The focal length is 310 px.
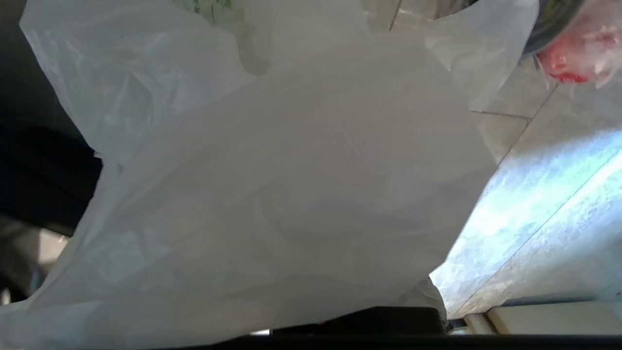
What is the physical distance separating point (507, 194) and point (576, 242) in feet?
1.949

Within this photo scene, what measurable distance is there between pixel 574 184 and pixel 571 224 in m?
0.244

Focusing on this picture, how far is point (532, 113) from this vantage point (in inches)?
27.83

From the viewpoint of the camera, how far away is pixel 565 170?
35.33 inches

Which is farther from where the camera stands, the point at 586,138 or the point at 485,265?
the point at 485,265

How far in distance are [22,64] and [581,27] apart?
77.0 cm

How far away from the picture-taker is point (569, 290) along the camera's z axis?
4.973ft

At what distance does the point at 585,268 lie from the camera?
137.1 cm

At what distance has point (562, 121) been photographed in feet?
2.472

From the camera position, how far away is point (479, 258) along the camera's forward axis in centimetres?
114.0

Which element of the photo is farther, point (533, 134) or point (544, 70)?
point (533, 134)

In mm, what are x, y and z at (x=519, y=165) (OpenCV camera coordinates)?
(547, -25, 831)

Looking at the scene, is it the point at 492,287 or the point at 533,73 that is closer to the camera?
the point at 533,73

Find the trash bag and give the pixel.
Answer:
(272, 184)

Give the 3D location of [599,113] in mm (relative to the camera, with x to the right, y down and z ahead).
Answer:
(696, -147, 759)

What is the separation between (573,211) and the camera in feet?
3.463

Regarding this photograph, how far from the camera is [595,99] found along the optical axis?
2.365ft

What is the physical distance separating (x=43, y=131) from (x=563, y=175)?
1212 millimetres
